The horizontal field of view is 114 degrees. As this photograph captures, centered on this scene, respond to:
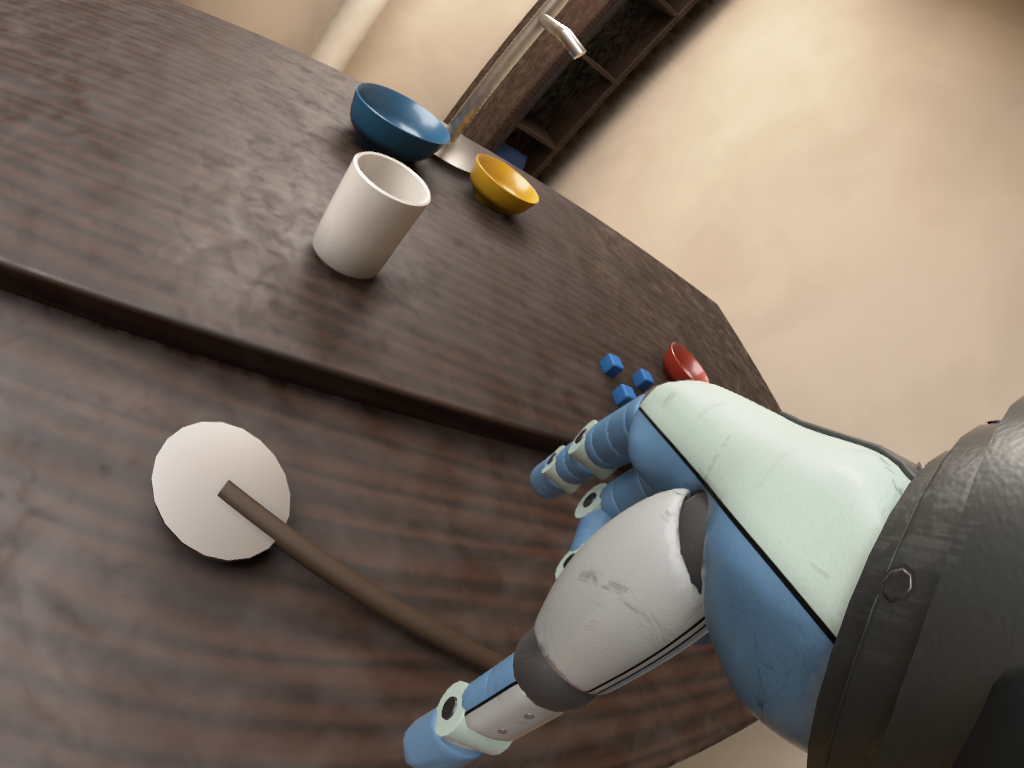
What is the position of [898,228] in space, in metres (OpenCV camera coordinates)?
(1.091, -0.439, 1.127)

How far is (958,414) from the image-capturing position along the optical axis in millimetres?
912

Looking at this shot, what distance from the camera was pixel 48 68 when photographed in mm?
327

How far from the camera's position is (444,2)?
2432 mm

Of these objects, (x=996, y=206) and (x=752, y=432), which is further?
(x=996, y=206)

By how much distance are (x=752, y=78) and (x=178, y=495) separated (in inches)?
88.19

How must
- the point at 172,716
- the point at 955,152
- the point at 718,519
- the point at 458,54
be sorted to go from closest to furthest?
1. the point at 718,519
2. the point at 172,716
3. the point at 955,152
4. the point at 458,54

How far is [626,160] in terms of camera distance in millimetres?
2169

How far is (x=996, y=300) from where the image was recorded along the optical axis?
86.8 cm

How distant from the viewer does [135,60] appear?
17.09 inches

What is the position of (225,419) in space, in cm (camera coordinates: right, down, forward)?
(-20.0, 2.5, 32.2)

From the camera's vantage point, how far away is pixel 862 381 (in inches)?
45.17

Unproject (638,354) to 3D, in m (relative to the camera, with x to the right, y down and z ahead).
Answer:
(0.198, -0.046, 0.789)

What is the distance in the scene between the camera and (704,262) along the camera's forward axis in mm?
1686

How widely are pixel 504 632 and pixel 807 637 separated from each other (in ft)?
1.170

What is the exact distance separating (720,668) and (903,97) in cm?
172.6

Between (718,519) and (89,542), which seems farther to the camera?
(89,542)

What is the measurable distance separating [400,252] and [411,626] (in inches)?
15.15

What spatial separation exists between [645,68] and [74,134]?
102.21 inches

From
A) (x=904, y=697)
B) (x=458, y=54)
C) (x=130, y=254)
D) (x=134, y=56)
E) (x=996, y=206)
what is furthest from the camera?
(x=458, y=54)

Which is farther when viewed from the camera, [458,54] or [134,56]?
[458,54]

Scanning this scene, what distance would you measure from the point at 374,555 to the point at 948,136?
5.735 feet

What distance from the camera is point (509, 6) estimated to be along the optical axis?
2.518 m
